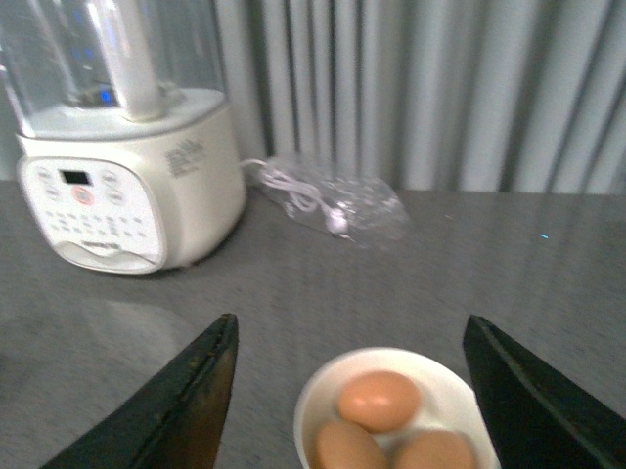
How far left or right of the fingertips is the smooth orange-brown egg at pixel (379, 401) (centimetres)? 3 cm right.
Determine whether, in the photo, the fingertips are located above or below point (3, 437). Above.
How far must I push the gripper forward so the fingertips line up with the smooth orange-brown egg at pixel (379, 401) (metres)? Roughly 0.09 m.
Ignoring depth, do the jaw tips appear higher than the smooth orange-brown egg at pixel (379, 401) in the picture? Yes.
